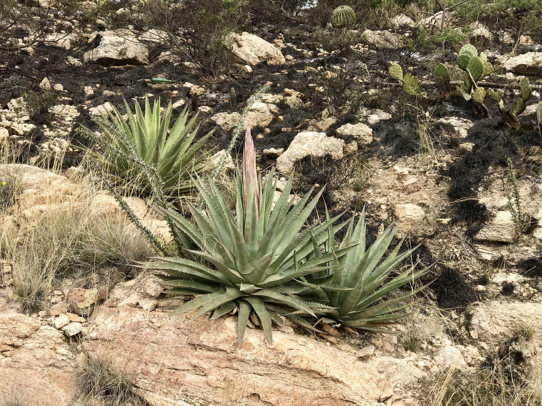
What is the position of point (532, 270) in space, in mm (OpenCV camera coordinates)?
(2202, 567, 3652)

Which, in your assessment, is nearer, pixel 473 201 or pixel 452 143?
pixel 473 201

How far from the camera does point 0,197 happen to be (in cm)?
413

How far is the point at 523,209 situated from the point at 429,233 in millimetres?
919

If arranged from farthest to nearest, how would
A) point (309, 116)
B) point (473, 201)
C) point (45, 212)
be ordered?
1. point (309, 116)
2. point (473, 201)
3. point (45, 212)

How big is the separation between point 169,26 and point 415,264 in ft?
22.8

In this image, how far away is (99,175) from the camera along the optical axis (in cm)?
480

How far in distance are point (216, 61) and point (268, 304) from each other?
6.28 metres

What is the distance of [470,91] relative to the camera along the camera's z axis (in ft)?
19.9

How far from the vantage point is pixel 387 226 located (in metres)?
4.34

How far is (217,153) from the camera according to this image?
16.7ft

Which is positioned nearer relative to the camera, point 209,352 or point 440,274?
point 209,352

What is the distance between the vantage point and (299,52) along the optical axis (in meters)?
9.06

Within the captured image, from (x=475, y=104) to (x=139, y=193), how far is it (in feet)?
14.8

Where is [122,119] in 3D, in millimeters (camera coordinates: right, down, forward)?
(-1678, -942, 4910)

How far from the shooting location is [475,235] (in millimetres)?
4090

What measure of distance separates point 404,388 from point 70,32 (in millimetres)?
9305

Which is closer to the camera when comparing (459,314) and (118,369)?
(118,369)

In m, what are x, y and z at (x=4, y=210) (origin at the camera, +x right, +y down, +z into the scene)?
(-2.41, 0.06, 3.92)

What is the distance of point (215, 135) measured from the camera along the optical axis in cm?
628

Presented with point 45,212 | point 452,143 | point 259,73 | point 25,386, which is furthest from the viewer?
point 259,73

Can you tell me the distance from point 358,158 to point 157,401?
12.6 feet

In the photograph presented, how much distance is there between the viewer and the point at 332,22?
32.1 ft
